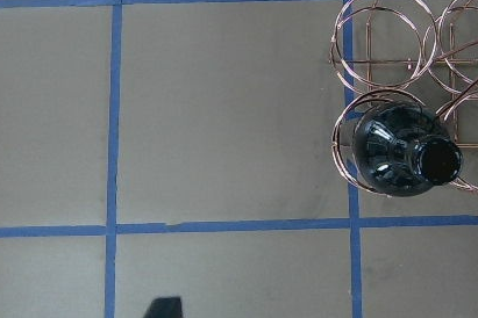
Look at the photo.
to reach the bottle at (406, 153) do the jaws go right? Format: JSON
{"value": true}
How far does the hand need to go straight ahead to be even with the bottle at (406, 153), in mm? Format: JSON
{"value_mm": 173}
